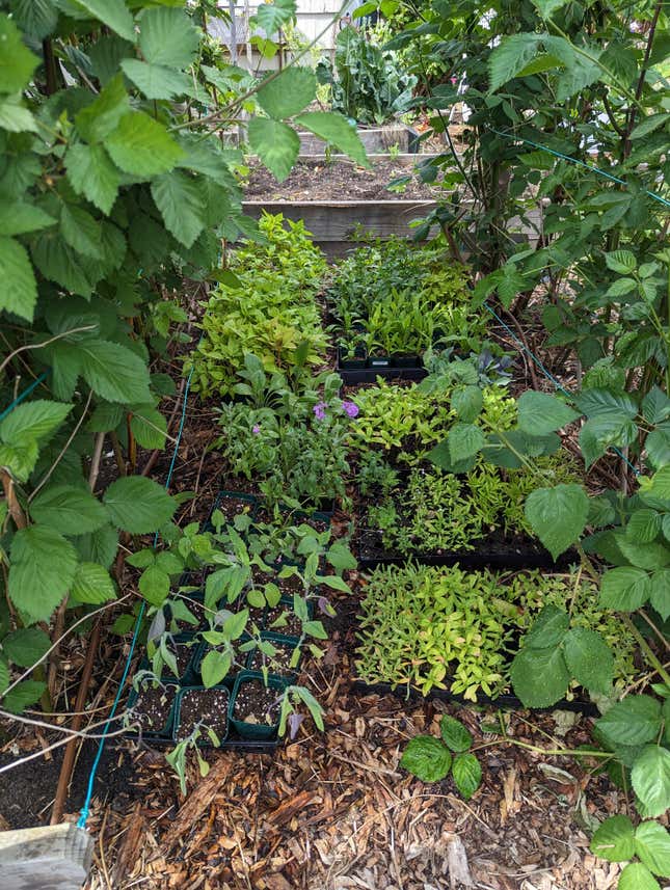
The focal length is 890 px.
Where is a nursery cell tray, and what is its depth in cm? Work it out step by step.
Position in the image: (480, 699)
Edge pixels: (353, 686), (598, 711)
Size in the image = √((598 − 353)² + (711 − 686)²) = 246 px
Physical size ≈ 46.8 cm
Distance = focal length × physical size ÷ size in the image = 890 × 46.8 ÷ 246 = 169.3 cm
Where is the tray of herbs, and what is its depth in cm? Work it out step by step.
Position in the image: (487, 634)
Edge pixels: (360, 623), (635, 646)
Size in the image = √((635 − 360)² + (646 − 623)²) = 276 px
Physical size ≈ 53.8 cm
Distance = focal length × physical size ÷ size in the image = 890 × 53.8 ÷ 276 = 173.5 cm
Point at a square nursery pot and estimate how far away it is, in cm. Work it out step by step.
Position in the image: (267, 700)
Edge pixels: (253, 738), (261, 673)
Size in the image = √((261 − 253)² + (738 − 673)²) = 65 px
Physical size ≈ 12.1 cm
Distance = focal length × physical size ÷ size in the image = 890 × 12.1 ÷ 65 = 165.7 cm
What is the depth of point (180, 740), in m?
1.550
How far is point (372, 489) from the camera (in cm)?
211.0
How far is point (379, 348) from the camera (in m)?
2.561
